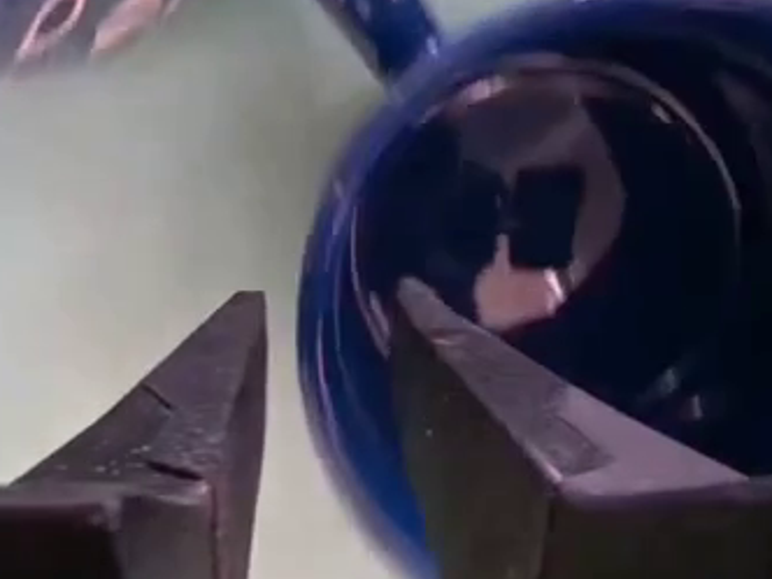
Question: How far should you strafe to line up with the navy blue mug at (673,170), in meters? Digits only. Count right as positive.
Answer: 0.070

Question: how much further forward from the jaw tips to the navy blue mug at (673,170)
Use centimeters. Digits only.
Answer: 4.9

